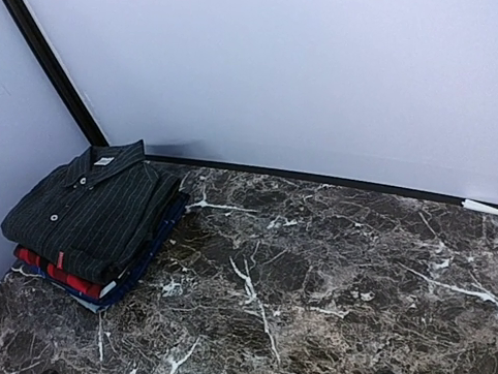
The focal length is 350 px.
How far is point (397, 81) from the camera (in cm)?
37.6
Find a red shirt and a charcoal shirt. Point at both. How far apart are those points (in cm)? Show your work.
Red shirt: pixel (64, 273), depth ≈ 48.0 cm
Charcoal shirt: pixel (90, 214), depth ≈ 51.1 cm
Offset in the image plane ≈ 9.1 cm
Depth offset = 51.1 - 48.0 = 3.1 cm
Distance = √(offset in the image plane² + depth offset²) = √(9.1² + 3.1²) = 9.6 cm
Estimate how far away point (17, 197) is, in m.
0.707
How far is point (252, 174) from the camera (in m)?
0.600
